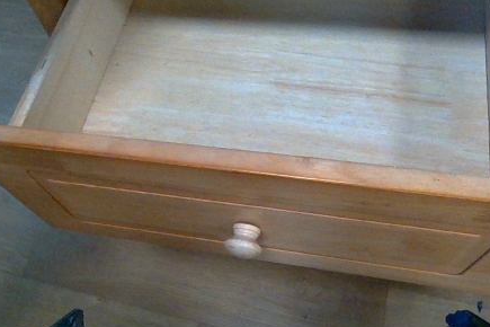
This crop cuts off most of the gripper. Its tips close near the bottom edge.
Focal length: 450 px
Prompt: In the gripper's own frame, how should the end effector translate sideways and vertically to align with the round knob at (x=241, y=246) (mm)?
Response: right 3 millimeters; down 87 millimeters

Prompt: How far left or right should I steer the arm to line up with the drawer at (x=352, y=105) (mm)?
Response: right 97 millimeters

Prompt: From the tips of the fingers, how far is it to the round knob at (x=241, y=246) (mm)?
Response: 185 millimeters

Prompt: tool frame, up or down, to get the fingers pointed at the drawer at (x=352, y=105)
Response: down

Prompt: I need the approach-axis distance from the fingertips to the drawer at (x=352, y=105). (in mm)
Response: 292 millimeters

